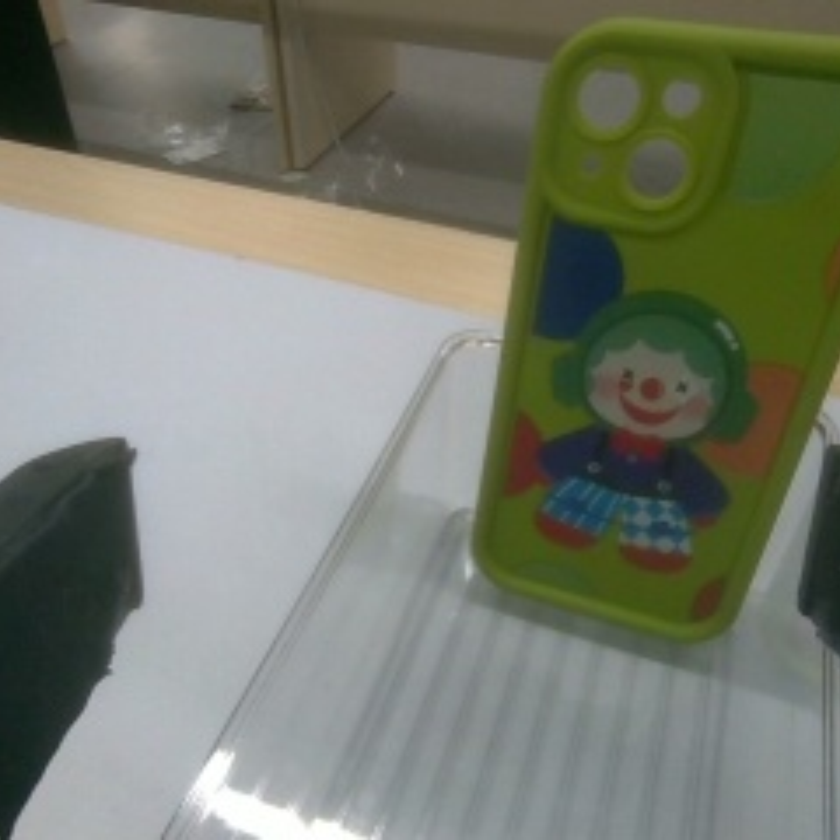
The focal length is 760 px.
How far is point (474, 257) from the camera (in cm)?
40.9
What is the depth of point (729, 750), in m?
0.20
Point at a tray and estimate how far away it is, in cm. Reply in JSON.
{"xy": [456, 712], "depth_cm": 20.9}
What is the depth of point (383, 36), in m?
1.55
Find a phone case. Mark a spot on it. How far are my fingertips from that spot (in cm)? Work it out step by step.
Where the fingertips would meet: at (459, 465), depth ≈ 11.2 cm
Phone case: at (729, 138), depth ≈ 15.5 cm
Ahead = object depth - fingertip depth = 15.5 - 11.2 = 4.3 cm
Right of the fingertips ≈ 5.9 cm
Down from the fingertips ≈ -6.5 cm
Straight-line distance = √(ahead² + right² + down²) = √(4.3² + 5.9² + (-6.5)²) = 9.8 cm
